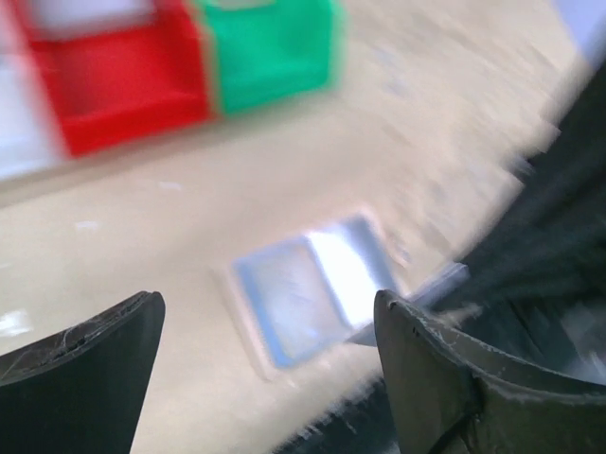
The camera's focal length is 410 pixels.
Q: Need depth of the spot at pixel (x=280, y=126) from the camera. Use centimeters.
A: 39.3 centimeters
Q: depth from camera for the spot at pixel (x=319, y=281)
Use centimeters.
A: 36.8 centimeters
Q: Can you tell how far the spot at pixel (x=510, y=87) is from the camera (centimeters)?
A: 52.6 centimeters
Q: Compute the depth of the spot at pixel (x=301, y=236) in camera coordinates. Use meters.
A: 0.372 meters
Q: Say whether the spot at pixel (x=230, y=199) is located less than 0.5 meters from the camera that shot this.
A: Yep
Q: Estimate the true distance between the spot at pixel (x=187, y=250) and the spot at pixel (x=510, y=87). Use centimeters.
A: 45.3 centimeters
